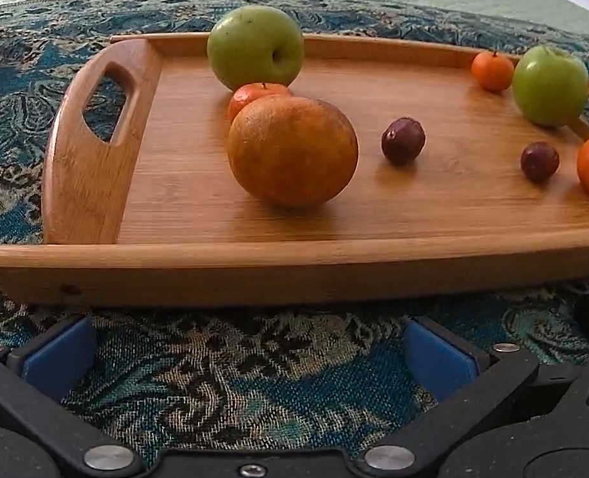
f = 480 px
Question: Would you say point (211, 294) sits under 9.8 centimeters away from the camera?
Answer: no

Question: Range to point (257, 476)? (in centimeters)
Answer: It's 6.0 centimeters away.

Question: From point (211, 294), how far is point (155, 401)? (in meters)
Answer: The distance is about 0.041 meters.

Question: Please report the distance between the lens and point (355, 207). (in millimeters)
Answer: 210 millimeters, roughly.

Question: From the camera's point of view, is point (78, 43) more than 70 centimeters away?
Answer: no

